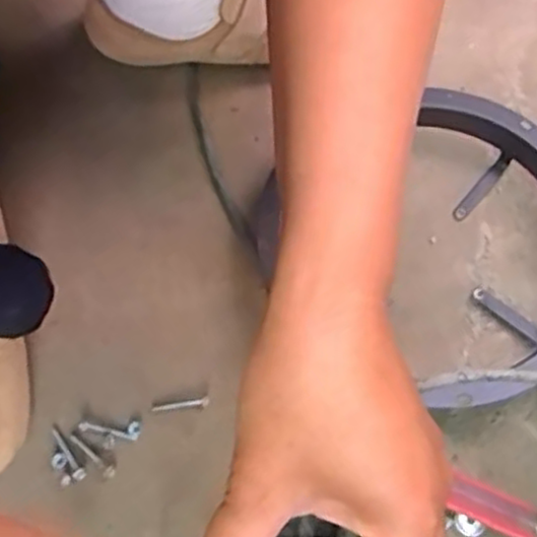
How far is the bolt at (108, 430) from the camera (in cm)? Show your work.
Edge pixels: (77, 424), (139, 436)
Physical span ≈ 4.2 cm
Span in the image = √((139 - 77)² + (436 - 424)²) = 63 px
Focal length ≈ 730 px
Distance = focal length · physical span / span in the image = 730 · 4.2 / 63 = 48.7 cm
